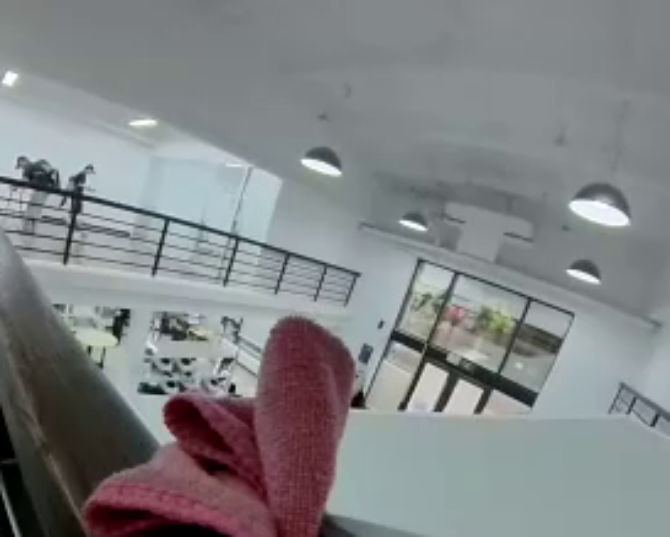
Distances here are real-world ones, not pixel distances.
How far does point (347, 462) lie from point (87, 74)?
442.2 centimetres

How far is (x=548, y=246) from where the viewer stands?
5890 millimetres

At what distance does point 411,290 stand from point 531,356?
272.6 centimetres

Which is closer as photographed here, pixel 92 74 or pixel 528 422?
pixel 528 422

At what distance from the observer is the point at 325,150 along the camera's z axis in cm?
424.4

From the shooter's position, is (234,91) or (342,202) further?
(342,202)

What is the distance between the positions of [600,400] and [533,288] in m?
2.214

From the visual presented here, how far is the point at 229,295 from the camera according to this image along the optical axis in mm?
5456

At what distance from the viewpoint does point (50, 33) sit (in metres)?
2.854

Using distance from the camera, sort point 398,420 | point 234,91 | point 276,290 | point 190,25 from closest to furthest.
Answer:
point 398,420 → point 190,25 → point 234,91 → point 276,290

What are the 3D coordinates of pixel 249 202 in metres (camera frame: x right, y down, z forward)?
(-1.482, -1.186, 6.436)

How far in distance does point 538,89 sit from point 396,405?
603.8 centimetres

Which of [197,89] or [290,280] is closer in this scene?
[197,89]

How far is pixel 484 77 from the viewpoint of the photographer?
3.607 m

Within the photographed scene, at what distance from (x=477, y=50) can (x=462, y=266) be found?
15.070 ft

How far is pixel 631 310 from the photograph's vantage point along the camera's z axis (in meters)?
5.274

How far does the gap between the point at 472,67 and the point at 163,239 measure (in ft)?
13.437

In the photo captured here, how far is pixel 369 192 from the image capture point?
23.821 feet

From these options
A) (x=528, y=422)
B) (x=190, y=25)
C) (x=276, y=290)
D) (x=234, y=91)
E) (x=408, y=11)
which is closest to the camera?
(x=528, y=422)

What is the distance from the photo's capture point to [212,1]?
360.1 centimetres

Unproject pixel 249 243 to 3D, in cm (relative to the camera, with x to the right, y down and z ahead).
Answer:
(-129.8, -39.3, 558.6)

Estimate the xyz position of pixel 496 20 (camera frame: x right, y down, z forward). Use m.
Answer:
(1.377, -2.101, 2.852)

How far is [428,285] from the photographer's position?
7.693 m
